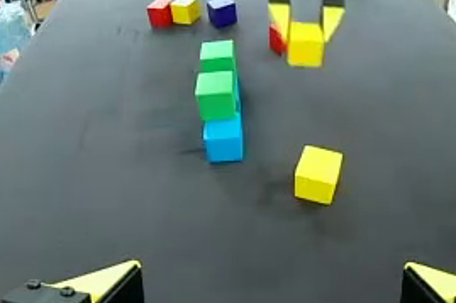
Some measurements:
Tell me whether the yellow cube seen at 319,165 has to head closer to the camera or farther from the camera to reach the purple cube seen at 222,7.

farther

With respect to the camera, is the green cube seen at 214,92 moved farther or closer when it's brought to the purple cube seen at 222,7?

farther

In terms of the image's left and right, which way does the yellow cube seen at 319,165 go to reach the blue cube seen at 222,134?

left

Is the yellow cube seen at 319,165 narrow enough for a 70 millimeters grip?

yes

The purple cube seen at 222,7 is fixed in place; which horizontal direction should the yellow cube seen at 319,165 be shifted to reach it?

left

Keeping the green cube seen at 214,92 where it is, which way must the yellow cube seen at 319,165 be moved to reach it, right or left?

left

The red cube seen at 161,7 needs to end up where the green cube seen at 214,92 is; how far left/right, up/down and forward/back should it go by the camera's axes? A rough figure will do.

106 millimeters to the right, then 145 millimeters down, then 174 millimeters back

